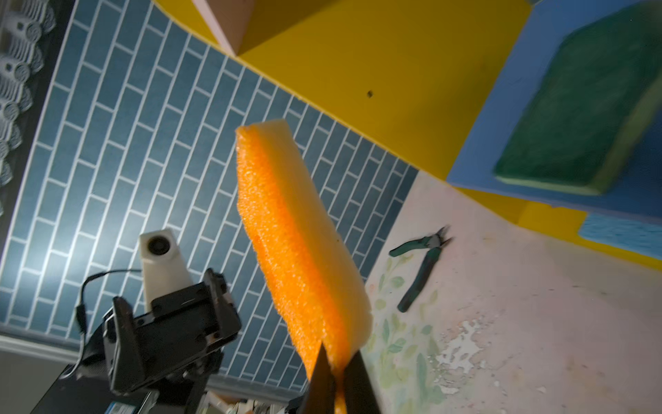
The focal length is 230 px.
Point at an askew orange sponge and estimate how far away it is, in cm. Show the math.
Pixel: (272, 157)
Edges: (240, 127), (349, 360)
Apparent size = sqrt((349 - 240)^2 + (360 - 127)^2) = 257 px
Real size: about 10.2 cm
Depth = focal length * real size / apparent size = 230 * 10.2 / 257 = 9.1 cm
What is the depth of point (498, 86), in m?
0.26
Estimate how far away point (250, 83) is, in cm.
56.1
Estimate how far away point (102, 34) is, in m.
0.48
